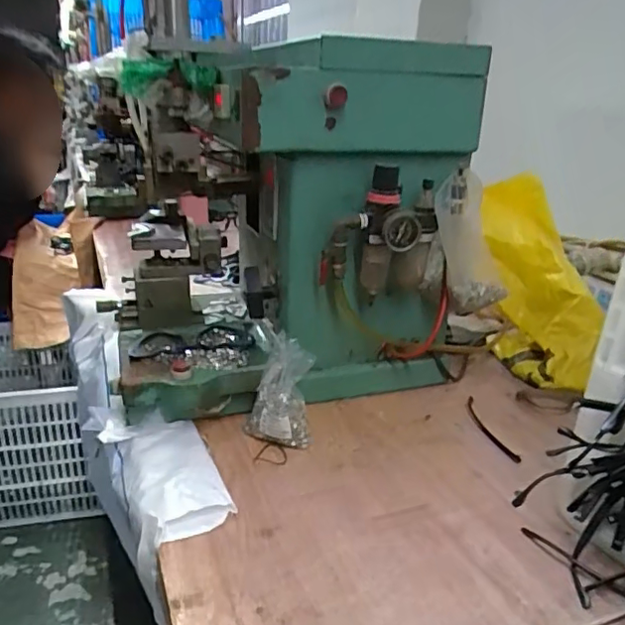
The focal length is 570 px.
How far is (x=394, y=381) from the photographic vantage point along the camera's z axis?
761mm

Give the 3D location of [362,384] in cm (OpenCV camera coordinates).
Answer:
(6.5, 9.4, 74.9)

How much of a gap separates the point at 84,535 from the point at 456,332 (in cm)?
113.9

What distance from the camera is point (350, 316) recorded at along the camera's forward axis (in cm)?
71.1

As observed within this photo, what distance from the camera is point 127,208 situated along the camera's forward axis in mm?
1727

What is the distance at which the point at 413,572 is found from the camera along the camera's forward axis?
0.475 metres

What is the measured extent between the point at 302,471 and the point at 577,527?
0.878 ft

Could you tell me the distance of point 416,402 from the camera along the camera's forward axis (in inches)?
29.12

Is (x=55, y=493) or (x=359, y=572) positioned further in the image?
(x=55, y=493)

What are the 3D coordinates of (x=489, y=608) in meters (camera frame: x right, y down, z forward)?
(0.138, 0.230, 0.445)

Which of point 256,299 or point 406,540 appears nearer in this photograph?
point 406,540

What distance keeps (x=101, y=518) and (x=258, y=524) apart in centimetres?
117.2

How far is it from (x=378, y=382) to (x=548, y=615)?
35.7cm

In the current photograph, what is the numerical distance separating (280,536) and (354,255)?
30.8cm

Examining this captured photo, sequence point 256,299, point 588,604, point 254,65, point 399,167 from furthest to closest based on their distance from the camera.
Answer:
point 256,299, point 399,167, point 254,65, point 588,604

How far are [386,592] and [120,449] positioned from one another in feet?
1.111

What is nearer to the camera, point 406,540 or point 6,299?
point 406,540

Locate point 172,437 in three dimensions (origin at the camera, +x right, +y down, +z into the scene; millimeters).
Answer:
(-158, 141, 645)

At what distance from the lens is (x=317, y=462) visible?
62.4 centimetres

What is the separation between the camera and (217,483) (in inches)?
21.94

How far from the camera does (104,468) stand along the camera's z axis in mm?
1490

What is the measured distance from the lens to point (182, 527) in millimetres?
515

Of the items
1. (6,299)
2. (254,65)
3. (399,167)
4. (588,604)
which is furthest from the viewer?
(6,299)
